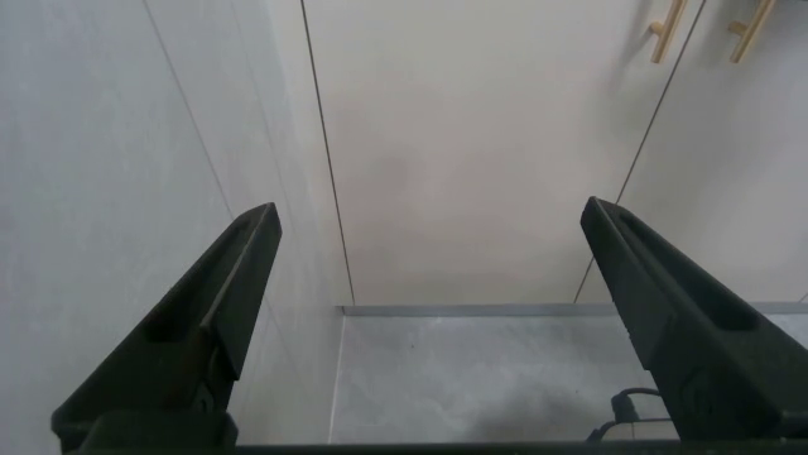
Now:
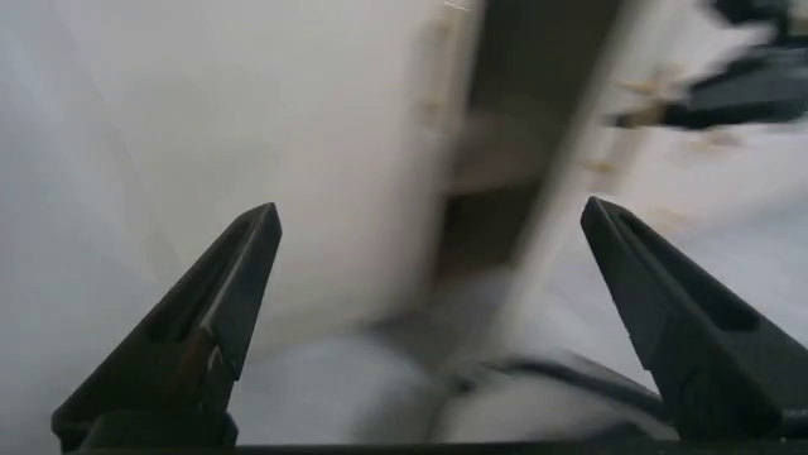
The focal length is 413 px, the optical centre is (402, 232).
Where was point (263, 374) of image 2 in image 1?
[391, 335]
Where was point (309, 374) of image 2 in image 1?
[436, 348]
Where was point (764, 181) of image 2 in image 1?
out of view
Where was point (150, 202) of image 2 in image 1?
[333, 110]
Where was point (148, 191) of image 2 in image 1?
[333, 97]
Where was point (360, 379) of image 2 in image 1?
[487, 368]
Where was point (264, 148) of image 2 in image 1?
[447, 66]
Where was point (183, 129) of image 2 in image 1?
[377, 32]
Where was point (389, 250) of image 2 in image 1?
[551, 223]
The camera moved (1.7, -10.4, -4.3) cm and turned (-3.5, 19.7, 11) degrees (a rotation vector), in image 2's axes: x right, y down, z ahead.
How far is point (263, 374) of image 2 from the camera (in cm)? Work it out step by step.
Same point in image 1: (391, 335)
Lens distortion: small
Corrected for the turn = (391, 335) rotated by (3.5, -19.7, -11) degrees = (263, 328)
Disparity in y = 328 - 374 = -46 px
Pixels from centre = 328 - 232 = 96 px
Depth = (focal length × move down - pixels from centre × move ahead) / disparity = (413 × (-10.4) - 96 × (-4.3)) / (-46) = (-4295.2 - (-412.8)) / (-46) = -3882.4 / (-46) = 84.4 cm
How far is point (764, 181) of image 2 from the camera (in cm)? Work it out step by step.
Same point in image 1: out of view, so can't triangulate
Depth ≈ 113.2 cm
